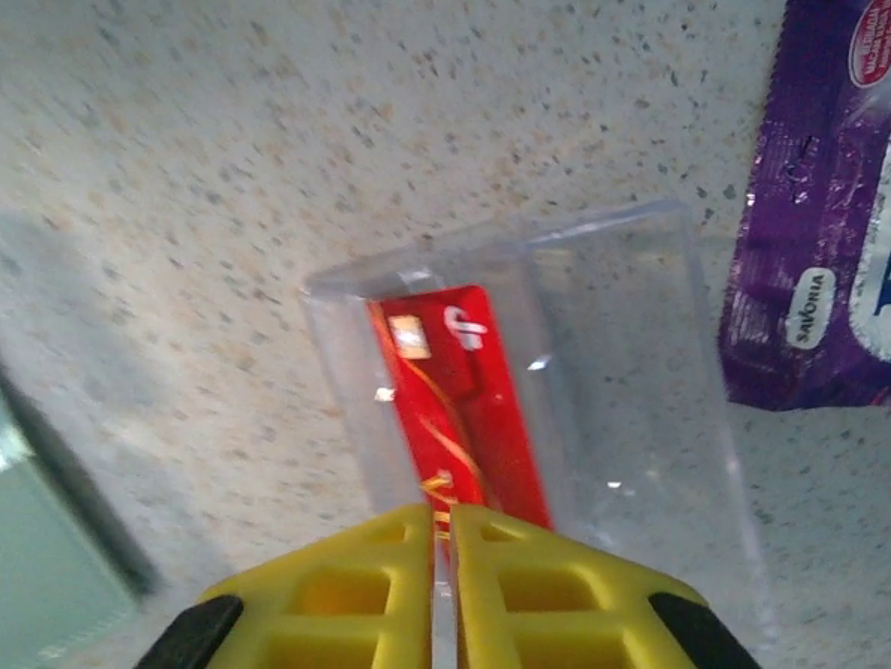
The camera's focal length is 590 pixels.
Is the gripper pointing at the red credit card at (x=455, y=401) tightly enough, meaning within 2 centimetres? Yes or no?
=> Yes.
Using the camera on the wrist, should the hand be nudged up or down to point right at the purple snack packet at (x=828, y=175)?
=> Up.
How far is the purple snack packet at (x=828, y=175) in front of your fingers, counting only the gripper's forward direction? Round it. Spell it out.
=> Ten centimetres.
Say whether the arm needs to shift left or right to align with the purple snack packet at (x=828, y=175).
=> Right.
Please estimate how far the red credit card at (x=455, y=401) lies ahead of the gripper tips along its pointing axis. Round it. Spell it out.
=> Five centimetres.
